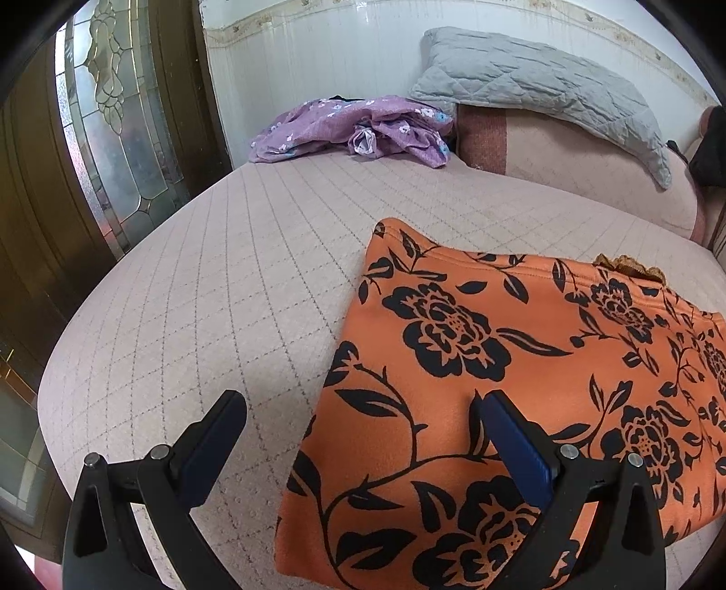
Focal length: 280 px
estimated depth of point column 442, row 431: 11 cm
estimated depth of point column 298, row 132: 48 cm
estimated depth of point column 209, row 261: 28 cm
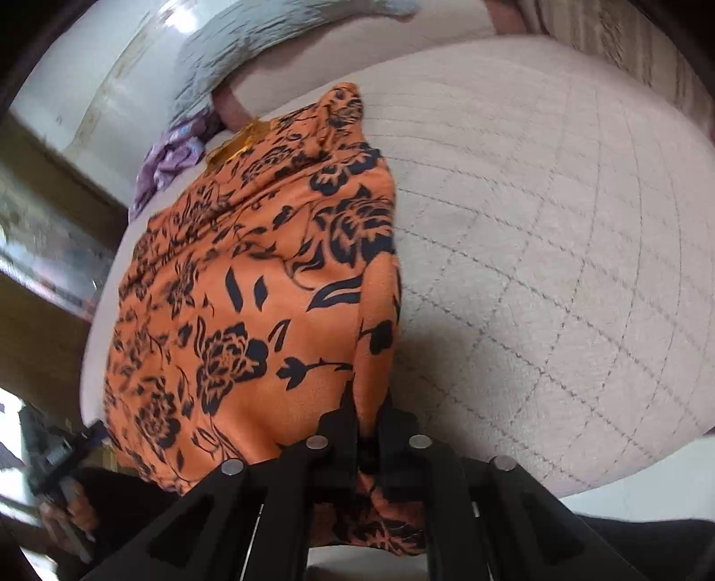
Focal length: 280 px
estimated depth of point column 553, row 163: 13 cm
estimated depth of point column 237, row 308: 16 cm
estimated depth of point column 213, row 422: 12 cm
